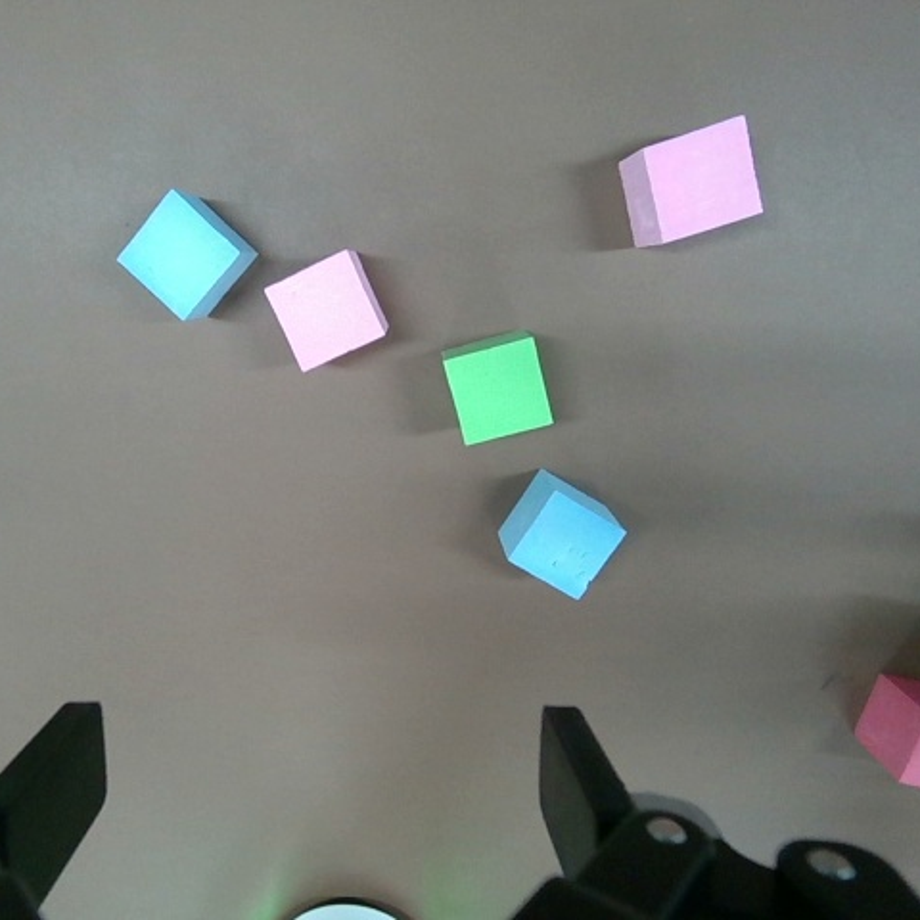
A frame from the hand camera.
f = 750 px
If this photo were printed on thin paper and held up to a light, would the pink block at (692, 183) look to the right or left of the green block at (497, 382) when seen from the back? left
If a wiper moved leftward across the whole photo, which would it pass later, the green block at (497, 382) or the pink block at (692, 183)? the green block
